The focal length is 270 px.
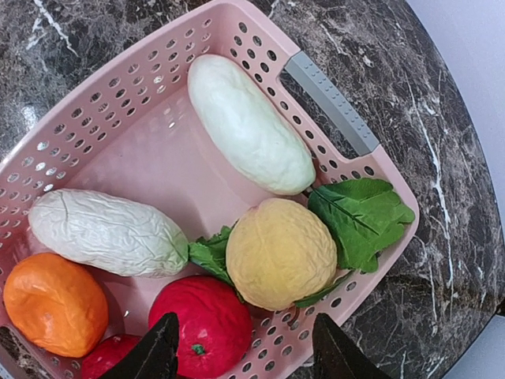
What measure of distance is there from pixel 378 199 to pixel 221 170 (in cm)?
12.3

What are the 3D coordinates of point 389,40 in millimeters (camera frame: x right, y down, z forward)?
(187, -193, 280)

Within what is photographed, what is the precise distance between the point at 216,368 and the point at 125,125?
191 millimetres

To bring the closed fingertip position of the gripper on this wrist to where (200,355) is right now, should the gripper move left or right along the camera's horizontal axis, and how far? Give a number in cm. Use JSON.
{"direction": "left", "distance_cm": 2.8}

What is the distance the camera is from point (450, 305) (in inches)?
10.53

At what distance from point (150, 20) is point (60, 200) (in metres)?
0.191

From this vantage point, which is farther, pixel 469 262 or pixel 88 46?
pixel 469 262

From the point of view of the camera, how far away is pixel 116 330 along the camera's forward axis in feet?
0.624

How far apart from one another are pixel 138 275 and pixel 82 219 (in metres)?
0.054

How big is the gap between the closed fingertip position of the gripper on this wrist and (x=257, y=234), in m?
0.072

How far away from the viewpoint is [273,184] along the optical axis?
18.7 cm

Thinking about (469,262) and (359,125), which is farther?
(469,262)

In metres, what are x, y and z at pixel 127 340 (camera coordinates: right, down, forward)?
(-0.084, 0.107, 0.161)

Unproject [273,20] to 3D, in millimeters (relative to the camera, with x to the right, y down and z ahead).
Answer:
(30, -179, 248)

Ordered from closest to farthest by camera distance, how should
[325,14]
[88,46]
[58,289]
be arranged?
[58,289] → [88,46] → [325,14]

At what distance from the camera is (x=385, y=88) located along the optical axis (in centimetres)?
26.8

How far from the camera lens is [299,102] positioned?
0.186 meters

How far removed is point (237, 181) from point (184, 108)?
0.077m

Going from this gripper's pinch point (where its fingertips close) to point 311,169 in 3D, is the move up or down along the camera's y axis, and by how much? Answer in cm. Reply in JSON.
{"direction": "up", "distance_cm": 6.6}

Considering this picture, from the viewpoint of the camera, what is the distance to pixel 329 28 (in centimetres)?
26.1

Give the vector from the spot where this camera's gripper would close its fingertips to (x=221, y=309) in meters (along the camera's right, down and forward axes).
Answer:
(-0.015, 0.022, 0.064)

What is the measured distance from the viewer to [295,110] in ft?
0.625

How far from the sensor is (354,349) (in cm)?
6.6

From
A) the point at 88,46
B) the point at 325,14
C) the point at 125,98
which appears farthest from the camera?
the point at 325,14

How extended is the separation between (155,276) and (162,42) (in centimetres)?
15.6

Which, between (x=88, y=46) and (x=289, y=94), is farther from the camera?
(x=88, y=46)

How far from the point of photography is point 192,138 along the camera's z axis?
21.8cm
